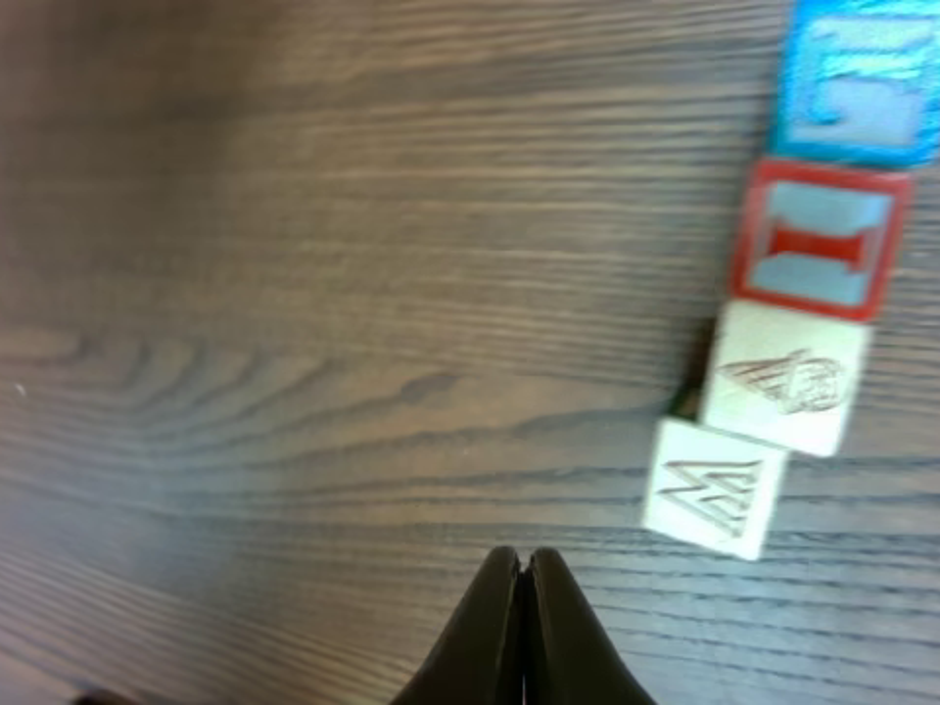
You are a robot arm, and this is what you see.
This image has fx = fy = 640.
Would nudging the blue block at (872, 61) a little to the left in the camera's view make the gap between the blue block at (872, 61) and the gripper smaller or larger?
smaller
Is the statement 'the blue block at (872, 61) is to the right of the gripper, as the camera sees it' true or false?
true
